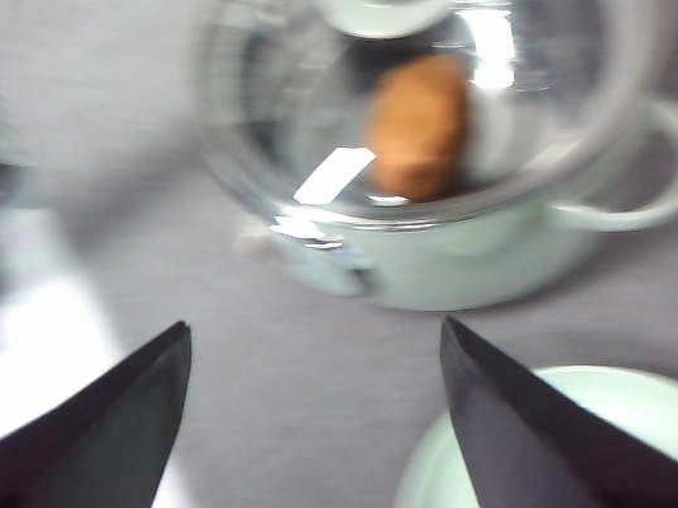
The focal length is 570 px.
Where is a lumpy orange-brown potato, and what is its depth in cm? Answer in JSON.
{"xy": [417, 126], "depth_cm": 31.4}
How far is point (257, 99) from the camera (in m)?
0.37
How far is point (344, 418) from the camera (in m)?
0.36
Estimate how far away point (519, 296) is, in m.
0.33
